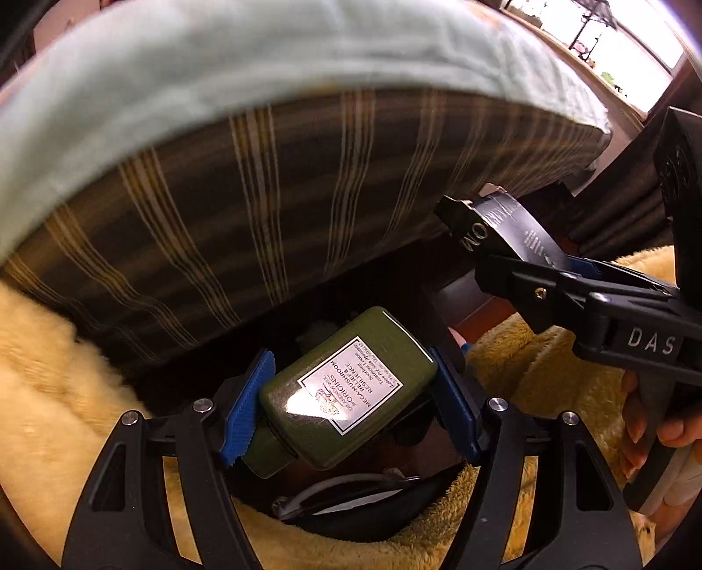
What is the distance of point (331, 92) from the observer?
7.1 cm

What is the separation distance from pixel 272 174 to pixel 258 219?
0.022m

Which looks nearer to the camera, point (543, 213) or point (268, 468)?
point (268, 468)

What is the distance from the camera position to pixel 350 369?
3.59 inches

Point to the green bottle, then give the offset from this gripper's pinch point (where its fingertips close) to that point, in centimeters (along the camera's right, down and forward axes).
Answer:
(347, 390), offset (-0.1, 0.2, -4.4)

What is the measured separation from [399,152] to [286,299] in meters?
0.118

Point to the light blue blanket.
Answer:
(220,66)

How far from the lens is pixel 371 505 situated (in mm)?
199

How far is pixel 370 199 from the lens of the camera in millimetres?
127

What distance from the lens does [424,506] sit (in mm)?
182

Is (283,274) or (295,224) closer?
(295,224)

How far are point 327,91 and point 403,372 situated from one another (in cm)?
9.9

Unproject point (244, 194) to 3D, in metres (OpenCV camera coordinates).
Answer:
(-0.038, -0.032, 0.087)

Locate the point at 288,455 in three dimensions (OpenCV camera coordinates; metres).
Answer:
(-0.023, 0.062, 0.081)

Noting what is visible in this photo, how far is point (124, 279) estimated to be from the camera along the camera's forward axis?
0.082 m

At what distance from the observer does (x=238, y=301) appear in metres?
0.146

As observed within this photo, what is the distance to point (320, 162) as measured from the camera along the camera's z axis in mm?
92

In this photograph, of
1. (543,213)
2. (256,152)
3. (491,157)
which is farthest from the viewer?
(543,213)

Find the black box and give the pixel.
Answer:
(505,228)

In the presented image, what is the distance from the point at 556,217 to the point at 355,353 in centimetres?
123.0
